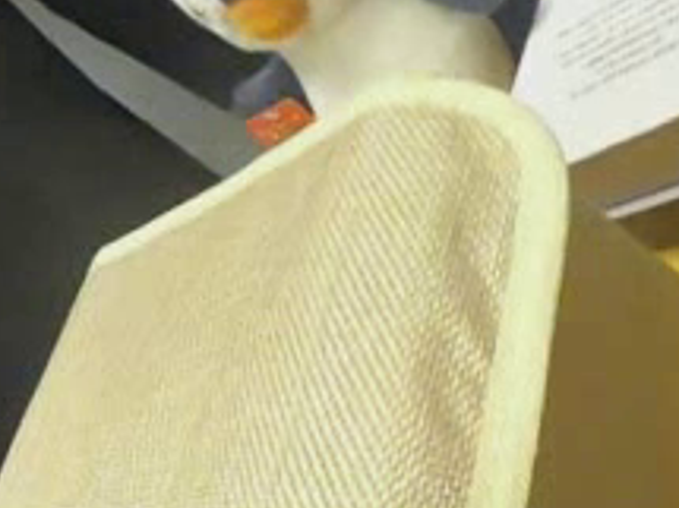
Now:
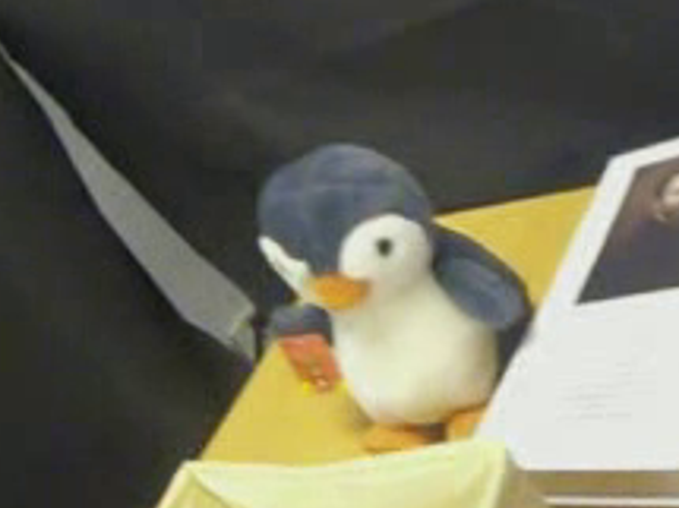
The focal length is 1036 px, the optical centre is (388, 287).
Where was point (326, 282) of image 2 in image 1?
[248, 7]
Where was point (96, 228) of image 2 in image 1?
[105, 115]
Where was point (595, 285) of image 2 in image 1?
out of view
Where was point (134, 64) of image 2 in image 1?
out of view
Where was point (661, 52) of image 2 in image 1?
out of view
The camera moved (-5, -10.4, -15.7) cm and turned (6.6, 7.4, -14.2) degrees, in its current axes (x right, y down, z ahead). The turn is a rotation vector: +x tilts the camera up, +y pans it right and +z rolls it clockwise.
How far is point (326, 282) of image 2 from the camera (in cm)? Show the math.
In image 1: (248, 7)
Lens distortion: too large to triangulate
Depth by eye: about 60.6 cm
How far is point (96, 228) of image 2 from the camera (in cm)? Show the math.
In image 1: (105, 115)
Lens distortion: too large to triangulate
Depth by eye: about 128.3 cm
